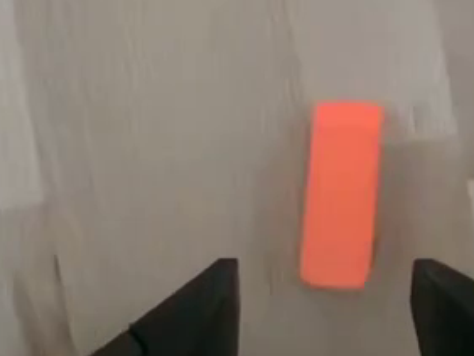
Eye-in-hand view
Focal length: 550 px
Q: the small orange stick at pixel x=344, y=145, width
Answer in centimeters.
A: It measures about 2.1 cm.
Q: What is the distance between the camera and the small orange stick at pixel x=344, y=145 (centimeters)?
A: Depth: 17.3 cm.
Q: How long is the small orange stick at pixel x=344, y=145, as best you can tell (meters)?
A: close to 0.059 m
